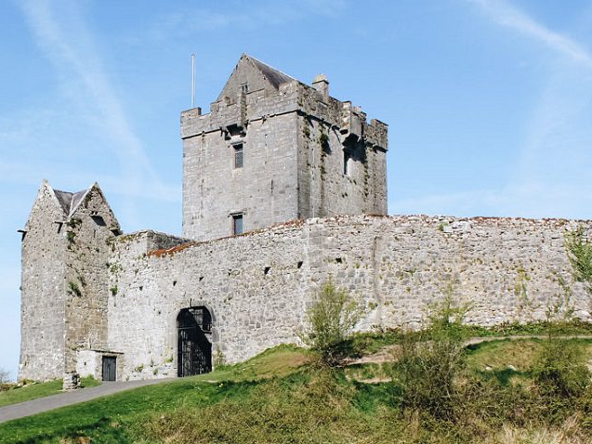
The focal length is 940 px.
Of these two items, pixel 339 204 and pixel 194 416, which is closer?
pixel 194 416

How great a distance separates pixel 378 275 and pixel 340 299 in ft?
7.02

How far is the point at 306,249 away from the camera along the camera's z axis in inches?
1361

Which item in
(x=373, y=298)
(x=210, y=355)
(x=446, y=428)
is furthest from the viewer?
(x=210, y=355)

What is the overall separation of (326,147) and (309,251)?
1131 cm

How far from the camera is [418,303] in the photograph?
33.2 metres

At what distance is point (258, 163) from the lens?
44.0 metres

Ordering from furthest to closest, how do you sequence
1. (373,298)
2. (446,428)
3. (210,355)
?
(210,355) → (373,298) → (446,428)

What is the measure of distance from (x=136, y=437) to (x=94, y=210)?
60.8ft

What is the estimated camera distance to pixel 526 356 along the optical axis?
29559 millimetres

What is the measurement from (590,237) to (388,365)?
9.17 meters

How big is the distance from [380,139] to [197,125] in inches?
374

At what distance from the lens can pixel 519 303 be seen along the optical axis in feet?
108

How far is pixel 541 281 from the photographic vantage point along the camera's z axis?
3298 cm

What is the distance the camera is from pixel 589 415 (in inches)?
1040

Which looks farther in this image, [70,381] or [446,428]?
[70,381]

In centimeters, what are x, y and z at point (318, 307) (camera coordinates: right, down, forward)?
(75, 291, 3180)

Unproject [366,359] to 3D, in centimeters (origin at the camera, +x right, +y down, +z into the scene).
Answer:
(230, 447, 3066)

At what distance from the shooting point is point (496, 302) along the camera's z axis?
3298cm

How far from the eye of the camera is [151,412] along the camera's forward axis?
1092 inches

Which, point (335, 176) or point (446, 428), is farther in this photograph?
point (335, 176)

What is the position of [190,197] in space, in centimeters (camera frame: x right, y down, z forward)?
(-527, -122, 4657)

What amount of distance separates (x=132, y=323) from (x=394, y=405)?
16877 millimetres
